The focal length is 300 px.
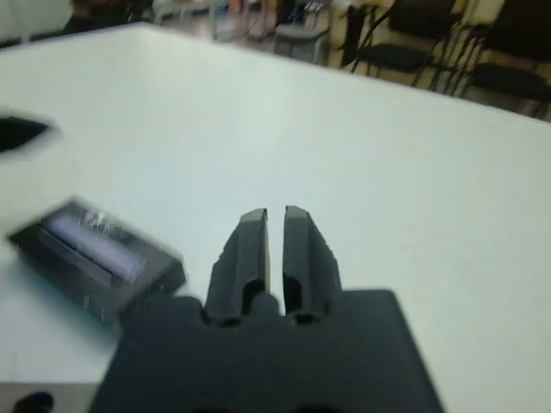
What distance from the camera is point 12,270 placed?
0.666 feet

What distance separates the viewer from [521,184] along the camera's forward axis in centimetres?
33.4

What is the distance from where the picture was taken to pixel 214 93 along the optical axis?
50.5 centimetres

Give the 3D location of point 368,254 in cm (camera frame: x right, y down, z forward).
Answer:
(7.4, 3.9, 23.3)

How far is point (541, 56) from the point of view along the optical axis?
1.838 m

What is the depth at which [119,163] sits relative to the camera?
1.048ft

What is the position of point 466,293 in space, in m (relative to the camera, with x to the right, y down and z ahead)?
(0.137, 0.063, 0.209)

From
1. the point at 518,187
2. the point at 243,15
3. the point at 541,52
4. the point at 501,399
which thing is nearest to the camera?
the point at 501,399

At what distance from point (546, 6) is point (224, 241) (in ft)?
8.152

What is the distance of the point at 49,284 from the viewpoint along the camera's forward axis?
0.637 ft

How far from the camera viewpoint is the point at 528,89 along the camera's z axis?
1.674 meters

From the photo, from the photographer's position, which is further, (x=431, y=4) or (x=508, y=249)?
(x=431, y=4)

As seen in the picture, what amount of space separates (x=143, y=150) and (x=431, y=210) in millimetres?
315

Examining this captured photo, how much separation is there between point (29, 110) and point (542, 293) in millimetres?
609

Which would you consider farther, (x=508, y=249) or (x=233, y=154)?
(x=233, y=154)

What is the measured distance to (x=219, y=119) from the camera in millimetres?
425

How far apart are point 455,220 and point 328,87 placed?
1.221 ft

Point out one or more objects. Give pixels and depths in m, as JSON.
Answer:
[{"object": "lid", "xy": [95, 255], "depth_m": 0.191}]
